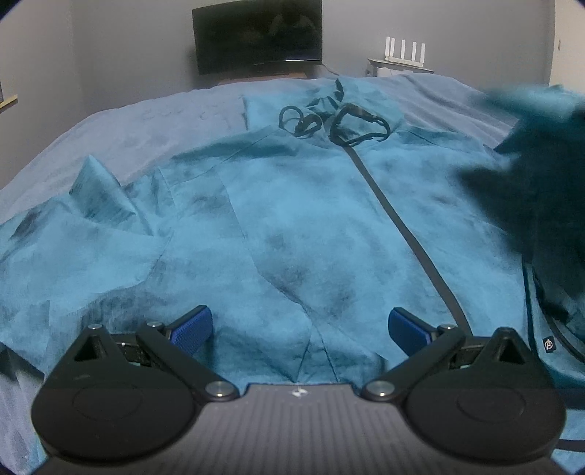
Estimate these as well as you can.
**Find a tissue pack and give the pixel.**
Can't see any tissue pack.

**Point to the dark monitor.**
(257, 35)

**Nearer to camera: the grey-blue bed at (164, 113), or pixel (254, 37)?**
The grey-blue bed at (164, 113).

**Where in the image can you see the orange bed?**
No orange bed visible.

